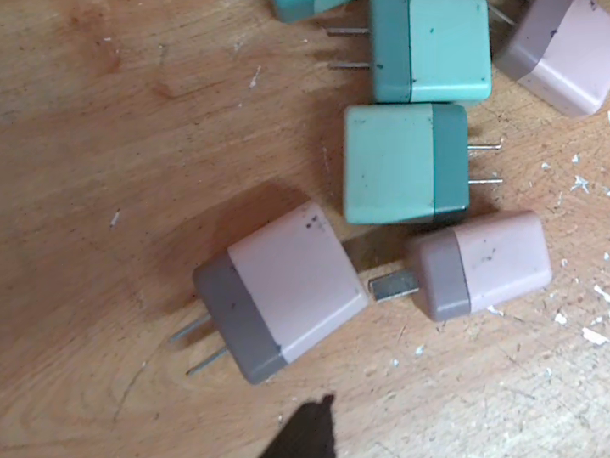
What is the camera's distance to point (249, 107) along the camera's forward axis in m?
0.233

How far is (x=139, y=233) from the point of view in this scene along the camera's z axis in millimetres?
235

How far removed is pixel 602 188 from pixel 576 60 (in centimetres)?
5.8

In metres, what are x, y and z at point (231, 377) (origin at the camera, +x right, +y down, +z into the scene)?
(-0.022, 0.047, 0.235)

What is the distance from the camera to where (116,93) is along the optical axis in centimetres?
23.4

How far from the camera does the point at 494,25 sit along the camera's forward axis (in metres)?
0.229

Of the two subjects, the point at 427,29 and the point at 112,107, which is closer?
the point at 427,29

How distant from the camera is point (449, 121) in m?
0.206

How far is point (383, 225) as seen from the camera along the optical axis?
232mm

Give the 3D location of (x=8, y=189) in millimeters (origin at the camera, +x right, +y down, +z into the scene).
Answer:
(-96, -16, 236)

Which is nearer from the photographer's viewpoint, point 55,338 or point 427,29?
point 427,29

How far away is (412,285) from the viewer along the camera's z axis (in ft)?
0.670

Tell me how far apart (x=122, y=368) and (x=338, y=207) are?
0.087 meters

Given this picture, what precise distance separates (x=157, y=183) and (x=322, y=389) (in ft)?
0.307

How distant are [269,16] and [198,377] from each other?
0.127m

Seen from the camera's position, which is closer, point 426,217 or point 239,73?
point 426,217

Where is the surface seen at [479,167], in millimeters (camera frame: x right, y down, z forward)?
(72, -23, 231)

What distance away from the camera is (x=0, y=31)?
0.235 meters

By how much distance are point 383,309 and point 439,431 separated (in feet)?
0.159

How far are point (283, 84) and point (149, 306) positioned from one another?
0.087 m

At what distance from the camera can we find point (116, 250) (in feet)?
0.772
